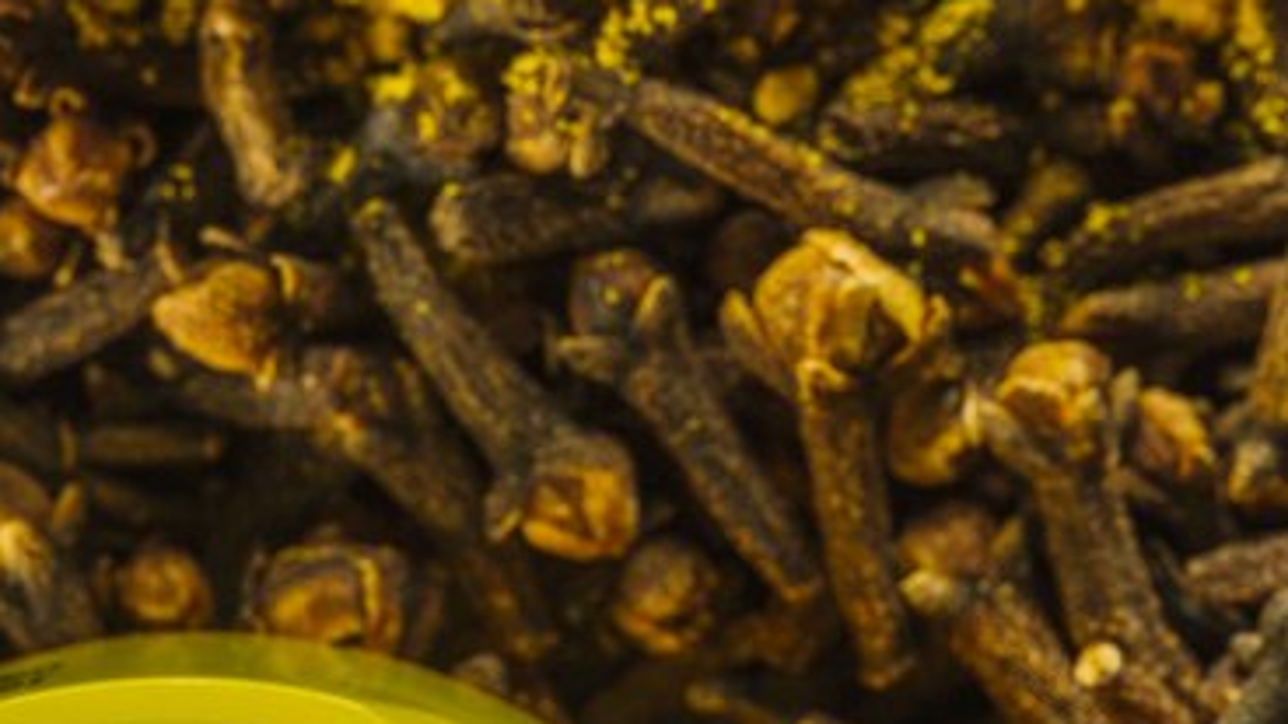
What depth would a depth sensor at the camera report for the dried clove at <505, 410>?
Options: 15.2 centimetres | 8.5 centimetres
15.2 centimetres
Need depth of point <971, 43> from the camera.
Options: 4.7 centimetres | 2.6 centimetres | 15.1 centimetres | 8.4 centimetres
15.1 centimetres
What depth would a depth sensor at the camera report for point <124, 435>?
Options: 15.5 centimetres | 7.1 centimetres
15.5 centimetres
